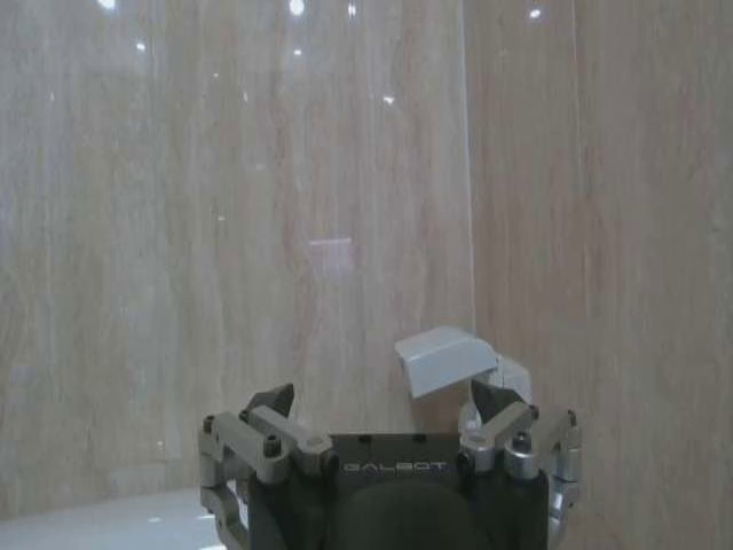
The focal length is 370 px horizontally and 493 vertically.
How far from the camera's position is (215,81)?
1.806 ft

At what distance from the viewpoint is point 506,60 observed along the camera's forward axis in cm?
48.8

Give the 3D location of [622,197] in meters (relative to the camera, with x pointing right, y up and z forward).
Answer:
(0.212, 0.056, 0.316)

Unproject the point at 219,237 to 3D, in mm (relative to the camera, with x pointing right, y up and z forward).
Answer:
(-225, 53, 545)

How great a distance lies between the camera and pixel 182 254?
0.537 meters

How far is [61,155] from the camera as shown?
1.705 ft

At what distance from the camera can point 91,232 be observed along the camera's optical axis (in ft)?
1.710

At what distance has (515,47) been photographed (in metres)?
0.467

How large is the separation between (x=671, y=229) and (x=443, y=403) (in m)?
0.368

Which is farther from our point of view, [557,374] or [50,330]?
[50,330]

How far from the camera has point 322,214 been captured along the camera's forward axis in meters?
0.567

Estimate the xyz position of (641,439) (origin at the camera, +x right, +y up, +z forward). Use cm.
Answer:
(21.8, -9.3, 30.2)

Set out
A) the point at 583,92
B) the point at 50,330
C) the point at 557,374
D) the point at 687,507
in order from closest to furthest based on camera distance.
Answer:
the point at 687,507, the point at 583,92, the point at 557,374, the point at 50,330

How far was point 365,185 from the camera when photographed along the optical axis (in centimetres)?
57.7

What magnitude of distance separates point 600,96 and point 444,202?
275mm

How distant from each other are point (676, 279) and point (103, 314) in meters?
0.651

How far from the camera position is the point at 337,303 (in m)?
0.568

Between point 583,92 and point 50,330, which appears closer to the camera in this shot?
point 583,92

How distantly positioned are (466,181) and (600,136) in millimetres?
270

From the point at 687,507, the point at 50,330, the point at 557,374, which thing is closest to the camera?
the point at 687,507

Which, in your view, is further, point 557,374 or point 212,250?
point 212,250

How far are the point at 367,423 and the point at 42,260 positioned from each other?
489 millimetres

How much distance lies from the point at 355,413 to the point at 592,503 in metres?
0.316
